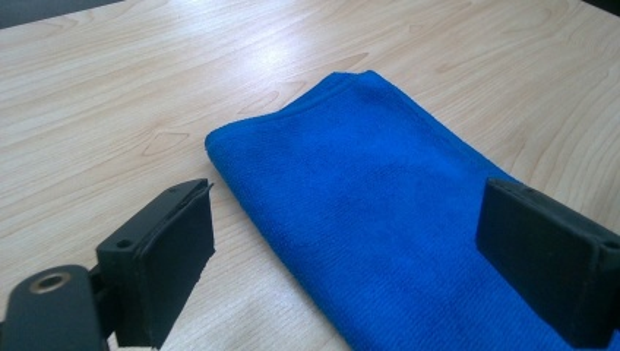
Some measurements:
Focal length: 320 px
How much extra distance from the camera does the surface at (399, 28) have compared with the surface at (126, 215)?
Options: 138 mm | 288 mm | 1243 mm | 598 mm
=> 138 mm
How much extra depth does the surface at (598, 106) have over the surface at (372, 294)?
Options: 54 mm | 233 mm | 112 mm
=> 112 mm
Roughly how far is the surface at (126, 215) from the surface at (399, 28) in the actual scene?
Options: 289 mm | 592 mm
=> 289 mm
Which one is farther, camera-wise: the surface at (440, 316) or the surface at (190, 139)?
Options: the surface at (190, 139) | the surface at (440, 316)
=> the surface at (190, 139)
What depth does the camera see the surface at (6, 180) at?
Options: 180 mm | 302 mm
=> 180 mm
